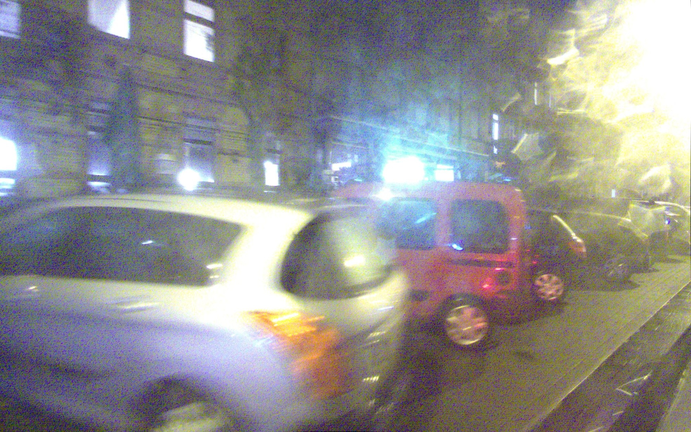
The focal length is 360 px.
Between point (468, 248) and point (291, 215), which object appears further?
point (468, 248)

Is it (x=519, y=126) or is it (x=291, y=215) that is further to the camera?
(x=519, y=126)

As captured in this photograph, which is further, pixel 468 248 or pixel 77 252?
pixel 468 248

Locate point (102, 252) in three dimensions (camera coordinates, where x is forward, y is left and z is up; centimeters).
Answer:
(199, 133, -22)

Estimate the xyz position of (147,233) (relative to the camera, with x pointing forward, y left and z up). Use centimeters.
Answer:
(206, 112, -12)

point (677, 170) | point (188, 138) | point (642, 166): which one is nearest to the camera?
point (188, 138)

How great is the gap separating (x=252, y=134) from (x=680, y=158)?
4686cm

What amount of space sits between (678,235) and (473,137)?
11264mm

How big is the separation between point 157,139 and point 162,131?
0.28 meters

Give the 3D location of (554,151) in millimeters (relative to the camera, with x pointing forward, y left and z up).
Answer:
(20576, -12270, 3370)

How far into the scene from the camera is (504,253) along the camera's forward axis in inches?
145

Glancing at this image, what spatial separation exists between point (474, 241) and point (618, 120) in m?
49.8

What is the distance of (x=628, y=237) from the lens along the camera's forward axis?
743 cm

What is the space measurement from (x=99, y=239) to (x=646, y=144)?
60.2 m

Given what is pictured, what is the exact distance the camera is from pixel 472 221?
379cm

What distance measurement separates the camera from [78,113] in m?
9.11

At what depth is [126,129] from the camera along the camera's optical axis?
7853 millimetres

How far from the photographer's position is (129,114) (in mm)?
7990

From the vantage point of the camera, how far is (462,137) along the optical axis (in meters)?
20.2

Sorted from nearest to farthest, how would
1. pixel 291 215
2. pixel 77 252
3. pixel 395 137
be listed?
pixel 291 215 → pixel 77 252 → pixel 395 137

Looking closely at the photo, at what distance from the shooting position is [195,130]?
11030 mm

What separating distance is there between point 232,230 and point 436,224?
8.45ft

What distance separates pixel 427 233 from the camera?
3.90 m
